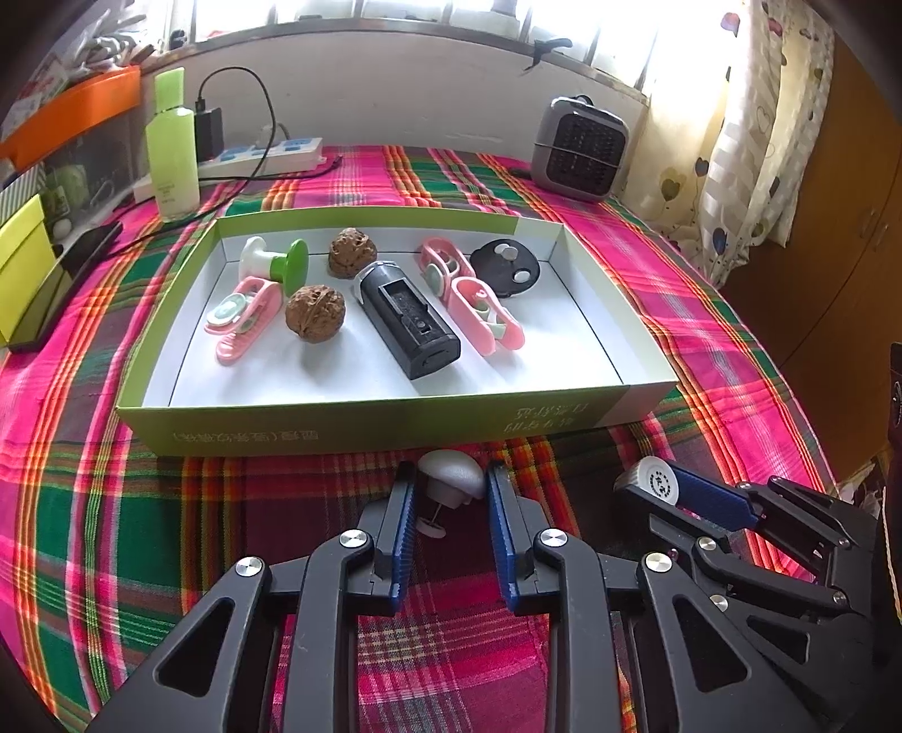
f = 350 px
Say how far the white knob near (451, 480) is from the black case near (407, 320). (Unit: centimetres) That's roughly 7.7 cm.
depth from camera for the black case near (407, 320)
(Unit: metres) About 0.155 m.
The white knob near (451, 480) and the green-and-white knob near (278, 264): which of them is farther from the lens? Looks like the green-and-white knob.
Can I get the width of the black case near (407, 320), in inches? I'd say 1.1 in.
